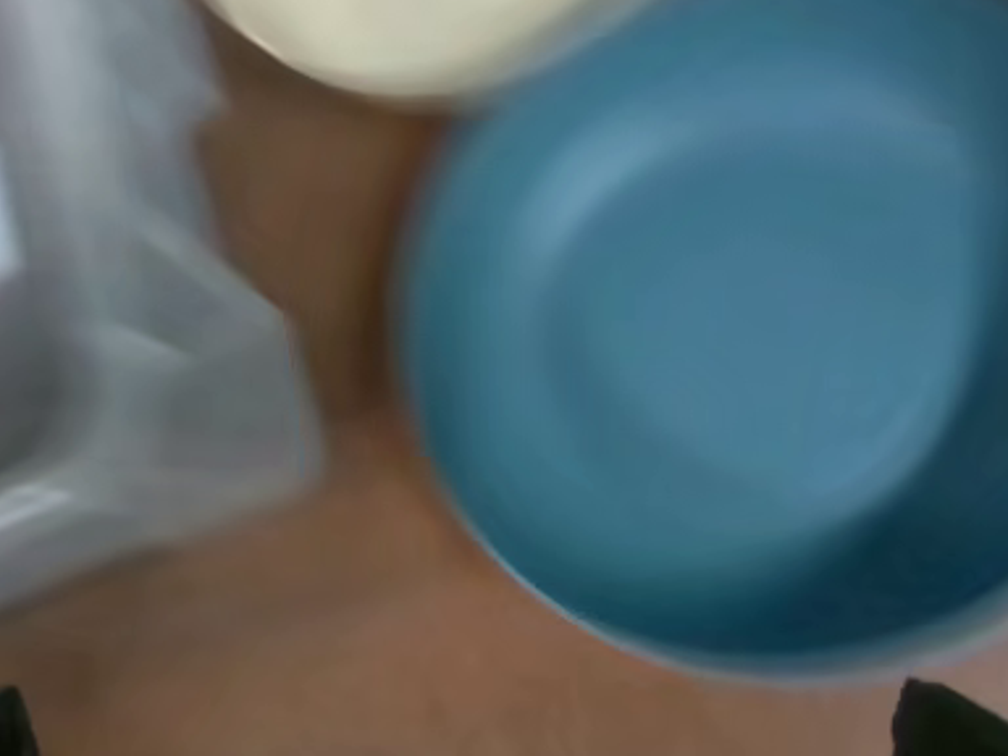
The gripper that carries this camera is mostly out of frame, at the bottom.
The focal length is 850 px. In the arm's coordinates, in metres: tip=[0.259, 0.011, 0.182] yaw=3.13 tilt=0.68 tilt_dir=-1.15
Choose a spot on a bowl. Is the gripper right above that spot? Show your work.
Bowl: pixel (804, 290)
Spot straight below the gripper: (619, 640)
Error right in the picture ≈ 0.057 m
Error up in the picture ≈ 0.108 m
Picture right, in the arm's axes = (cos(yaw), sin(yaw)) = (cos(3.13), sin(3.13)) = (-1.000, 0.012)
Picture up, in the arm's axes = (-sin(yaw), cos(yaw)) = (-0.012, -1.000)
Move = error right × picture right + error up × picture up = 0.057 × (-1.000, 0.012) + 0.108 × (-0.012, -1.000) = (-0.058, -0.107) m
Target = tip + move = (0.259, 0.011) + (-0.058, -0.107) = (0.201, -0.096) m
Length of the move = √((-0.058)² + (-0.107)²) = 0.122 m
Lined up (within 0.02 m)? 0.122 ≥ 0.02, so no
